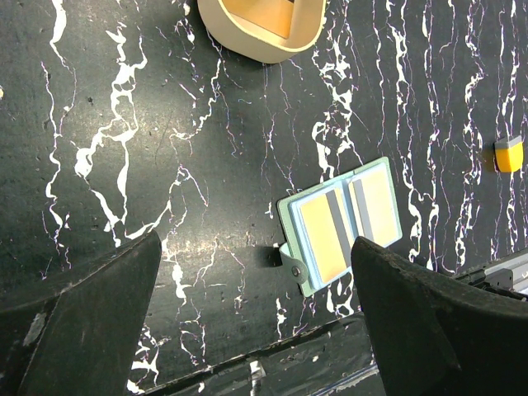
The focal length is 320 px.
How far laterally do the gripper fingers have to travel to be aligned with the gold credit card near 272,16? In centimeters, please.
That's 1.3 centimeters right.
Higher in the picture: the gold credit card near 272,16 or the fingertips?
The gold credit card near 272,16 is higher in the picture.
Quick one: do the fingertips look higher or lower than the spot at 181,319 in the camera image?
The fingertips are higher in the camera image.
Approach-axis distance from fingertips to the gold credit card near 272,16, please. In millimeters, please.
Approximately 235 millimeters.
